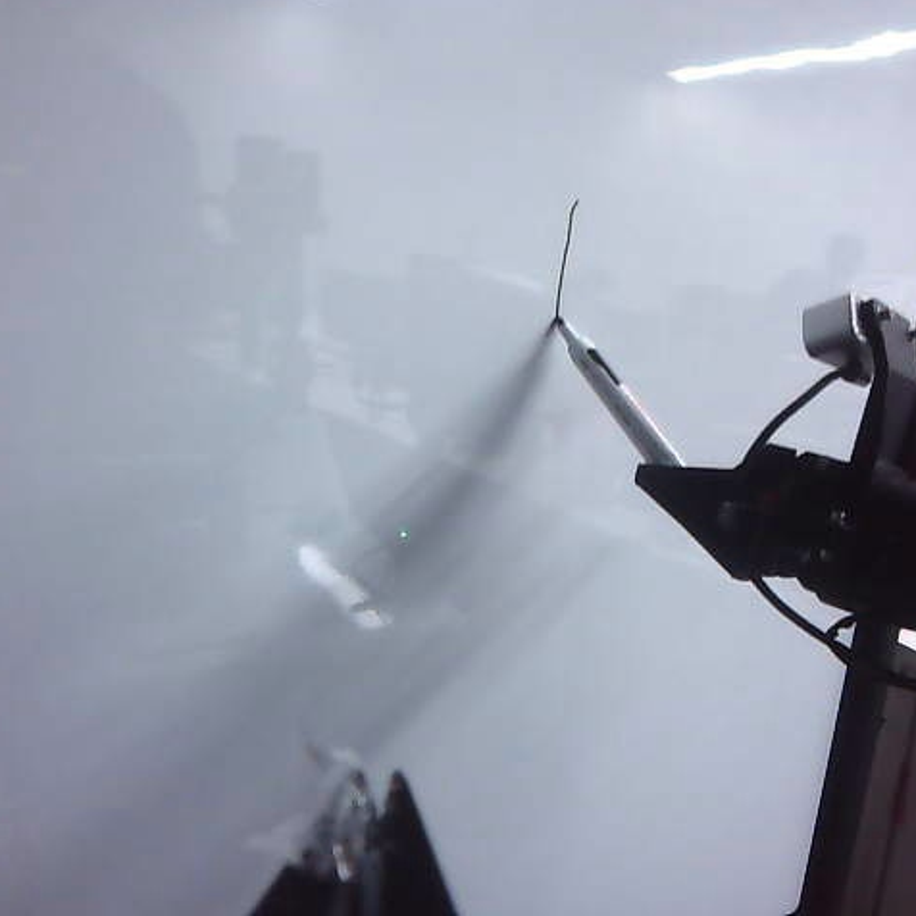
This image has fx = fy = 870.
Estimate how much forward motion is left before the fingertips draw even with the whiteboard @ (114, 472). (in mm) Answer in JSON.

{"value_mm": 245}

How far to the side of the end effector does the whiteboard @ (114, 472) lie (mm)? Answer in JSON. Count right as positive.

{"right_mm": -133}

